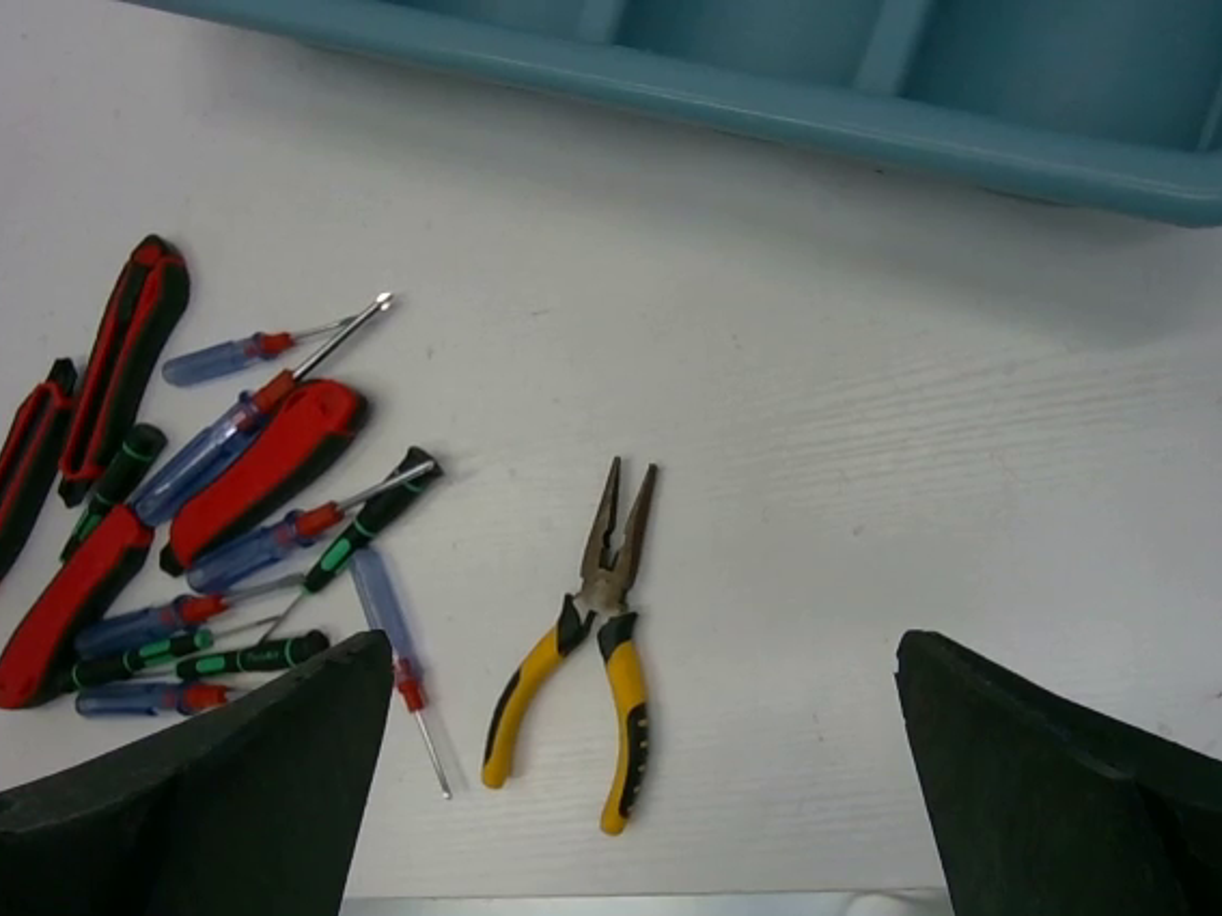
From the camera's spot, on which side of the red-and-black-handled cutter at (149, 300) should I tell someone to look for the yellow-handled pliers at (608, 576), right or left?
right
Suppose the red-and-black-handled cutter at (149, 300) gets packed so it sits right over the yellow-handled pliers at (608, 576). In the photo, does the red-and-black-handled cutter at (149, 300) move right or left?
right
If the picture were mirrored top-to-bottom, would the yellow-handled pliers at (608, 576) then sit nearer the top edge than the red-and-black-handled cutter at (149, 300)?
yes
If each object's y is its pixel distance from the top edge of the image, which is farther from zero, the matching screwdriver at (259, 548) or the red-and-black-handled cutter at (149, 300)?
the matching screwdriver
